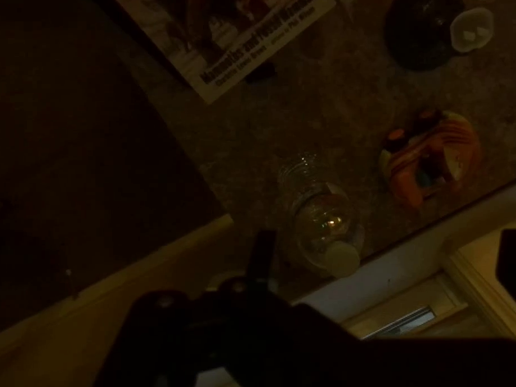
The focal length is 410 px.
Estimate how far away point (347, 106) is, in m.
0.47
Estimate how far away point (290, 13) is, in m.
0.37
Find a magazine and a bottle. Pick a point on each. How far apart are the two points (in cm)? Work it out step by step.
Magazine: at (217, 26), depth ≈ 36.0 cm
Bottle: at (326, 233), depth ≈ 35.0 cm
Offset in the image plane ≈ 20.3 cm
Depth offset = 36.0 - 35.0 = 1.0 cm
Distance = √(offset in the image plane² + depth offset²) = √(20.3² + 1.0²) = 20.3 cm
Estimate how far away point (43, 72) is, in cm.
87.9
